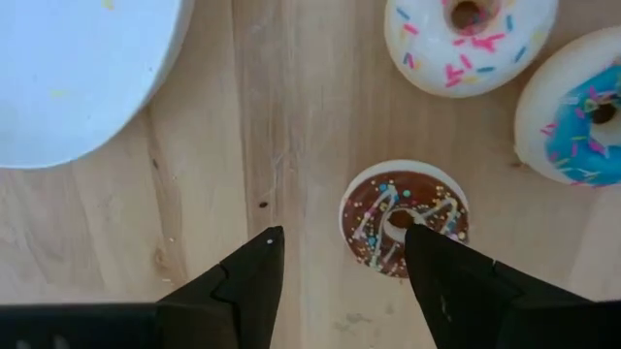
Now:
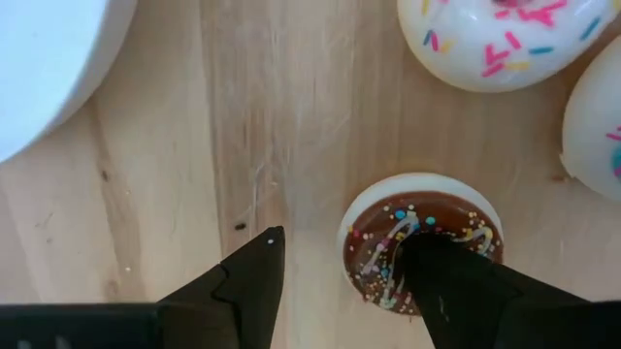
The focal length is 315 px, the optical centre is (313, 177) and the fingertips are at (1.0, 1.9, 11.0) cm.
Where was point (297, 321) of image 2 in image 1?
[307, 279]
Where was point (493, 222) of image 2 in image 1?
[457, 194]
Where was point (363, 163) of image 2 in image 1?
[360, 152]
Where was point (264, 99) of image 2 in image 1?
[283, 102]
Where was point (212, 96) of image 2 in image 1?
[242, 100]
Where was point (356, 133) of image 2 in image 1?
[355, 128]
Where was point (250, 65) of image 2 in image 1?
[272, 75]
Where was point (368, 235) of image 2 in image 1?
[358, 203]
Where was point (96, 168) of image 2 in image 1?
[149, 158]
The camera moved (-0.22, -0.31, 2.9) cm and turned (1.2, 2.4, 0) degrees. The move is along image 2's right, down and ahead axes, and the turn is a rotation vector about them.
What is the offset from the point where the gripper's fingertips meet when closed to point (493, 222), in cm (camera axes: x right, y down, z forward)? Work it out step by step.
In image 1: (457, 194)
Lens distortion: small
Corrected for the turn = (457, 194) rotated by (-1.2, -2.4, 0) degrees = (442, 200)
Shift in x = 442 - 493 = -51 px
Pixels from centre = 442 - 313 = 129 px
Depth = (focal length * move right - pixels from centre * move ahead) / shift = (315 * (-0.22) - 129 * 2.9) / (-51) = (-69.3 - 374.1) / (-51) = -443.4 / (-51) = 8.7 cm
Right of the camera = (x - centre x) * depth / focal length = (493 - 313) * 8.7 / 315 = 5.0 cm
Down from the camera = (y - centre y) * depth / focal length = (222 - 177) * 8.7 / 315 = 1.2 cm
Offset = (right, down, depth) - fingertips = (5.0, 1.2, 8.7) - (1.0, 1.9, 11.0) = (4.0, -0.7, -2.3) cm
Between the fingers? maybe
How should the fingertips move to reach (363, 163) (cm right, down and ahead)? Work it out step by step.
In image 1: (360, 152)
Lens distortion: small
Corrected for the turn = (360, 152) rotated by (-1.2, -2.4, 0) degrees = (347, 159)
Shift in x = 347 - 363 = -16 px
Pixels from centre = 347 - 313 = 34 px
Depth = (focal length * move right - pixels from centre * move ahead) / shift = (315 * (-0.22) - 34 * 2.9) / (-16) = (-69.3 - 98.6) / (-16) = -167.9 / (-16) = 10.5 cm
Right of the camera = (x - centre x) * depth / focal length = (363 - 313) * 10.5 / 315 = 1.7 cm
Down from the camera = (y - centre y) * depth / focal length = (163 - 177) * 10.5 / 315 = -0.5 cm
Offset = (right, down, depth) - fingertips = (1.7, -0.5, 10.5) - (1.0, 1.9, 11.0) = (0.7, -2.4, -0.5) cm
Between the fingers? no
